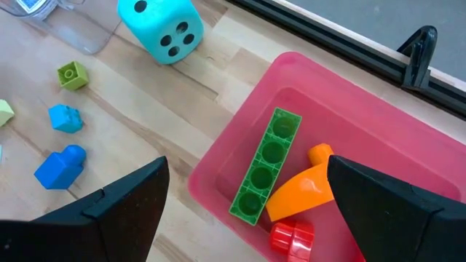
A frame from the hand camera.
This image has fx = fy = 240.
The object referred to as the long green block is roughly 12.7cm long.
For the long green block, the width is 3.2cm.
From the viewpoint of this photo, the long green block is 25.6cm away.
